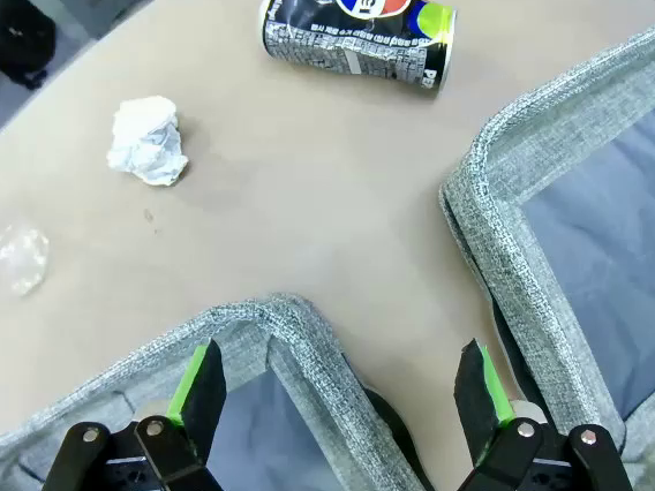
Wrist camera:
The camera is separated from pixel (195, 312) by 25 cm.
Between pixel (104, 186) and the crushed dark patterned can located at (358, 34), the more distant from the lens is pixel (104, 186).
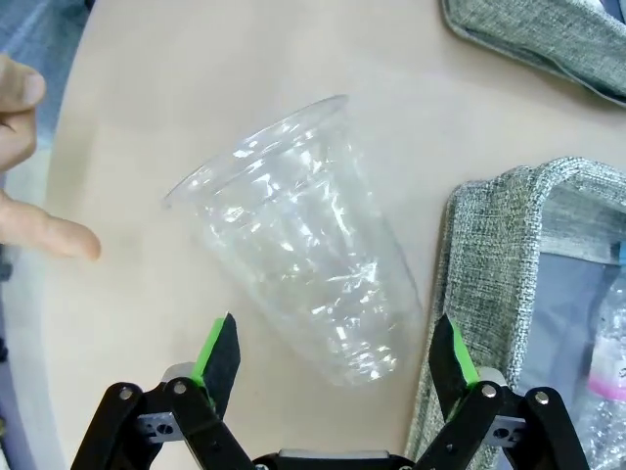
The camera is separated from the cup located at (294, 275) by 19 cm.
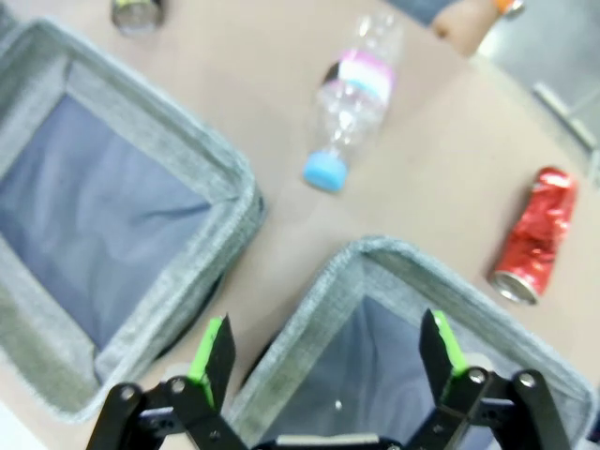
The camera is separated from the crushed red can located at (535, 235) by 25 cm.
